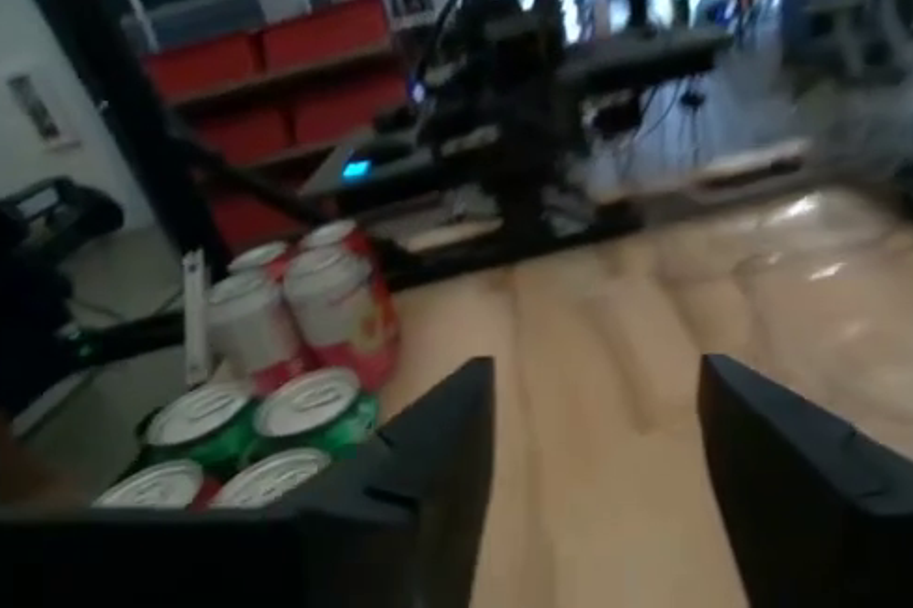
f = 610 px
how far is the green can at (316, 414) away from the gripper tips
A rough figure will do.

Distance is 9 inches.

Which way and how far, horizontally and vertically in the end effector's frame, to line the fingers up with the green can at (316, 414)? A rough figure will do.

Move 5 inches left and 5 inches down.

